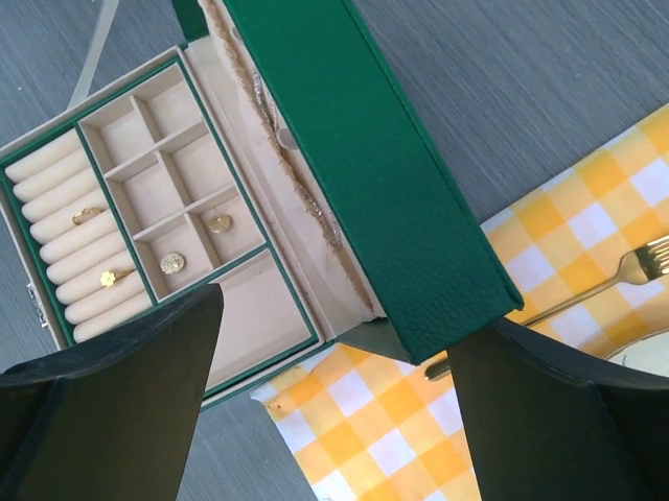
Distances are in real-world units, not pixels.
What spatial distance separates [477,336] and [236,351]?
19.8cm

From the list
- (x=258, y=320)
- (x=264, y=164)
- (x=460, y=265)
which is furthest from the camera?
(x=258, y=320)

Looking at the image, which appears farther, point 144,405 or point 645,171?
point 645,171

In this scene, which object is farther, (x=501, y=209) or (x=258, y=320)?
(x=501, y=209)

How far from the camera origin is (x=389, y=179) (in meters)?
0.094

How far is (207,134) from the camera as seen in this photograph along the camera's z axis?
0.943 feet

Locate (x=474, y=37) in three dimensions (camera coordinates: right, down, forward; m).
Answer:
(0.106, -0.163, 0.311)

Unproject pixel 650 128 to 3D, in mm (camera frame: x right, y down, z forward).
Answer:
(221, -85, 285)

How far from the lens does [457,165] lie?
0.305 metres

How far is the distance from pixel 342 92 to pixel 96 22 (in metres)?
0.370

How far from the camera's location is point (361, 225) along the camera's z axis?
9.3 cm

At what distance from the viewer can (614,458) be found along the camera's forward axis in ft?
0.200

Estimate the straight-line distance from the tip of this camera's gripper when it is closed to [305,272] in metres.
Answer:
0.104

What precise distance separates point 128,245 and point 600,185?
0.328 m

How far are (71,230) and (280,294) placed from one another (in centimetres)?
15.3

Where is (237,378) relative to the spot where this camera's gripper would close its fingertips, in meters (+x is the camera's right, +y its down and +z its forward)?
(-0.060, 0.064, 0.112)

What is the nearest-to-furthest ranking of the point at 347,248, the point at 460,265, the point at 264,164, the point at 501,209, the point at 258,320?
the point at 460,265, the point at 347,248, the point at 264,164, the point at 258,320, the point at 501,209

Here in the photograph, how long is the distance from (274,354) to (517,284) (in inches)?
6.92

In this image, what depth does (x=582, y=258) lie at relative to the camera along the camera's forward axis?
0.934 feet

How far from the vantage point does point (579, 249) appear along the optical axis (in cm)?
28.5

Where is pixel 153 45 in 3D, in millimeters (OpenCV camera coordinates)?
(-156, -175, 346)

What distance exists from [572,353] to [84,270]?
0.960ft

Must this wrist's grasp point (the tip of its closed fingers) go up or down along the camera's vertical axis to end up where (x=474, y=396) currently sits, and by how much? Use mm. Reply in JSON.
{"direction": "down", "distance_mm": 23}

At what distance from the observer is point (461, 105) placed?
30.8cm

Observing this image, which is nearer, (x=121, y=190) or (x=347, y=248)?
(x=347, y=248)

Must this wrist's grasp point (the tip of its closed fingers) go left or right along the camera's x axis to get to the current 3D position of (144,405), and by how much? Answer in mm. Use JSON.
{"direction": "left", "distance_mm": 41}

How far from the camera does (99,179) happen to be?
0.279 metres
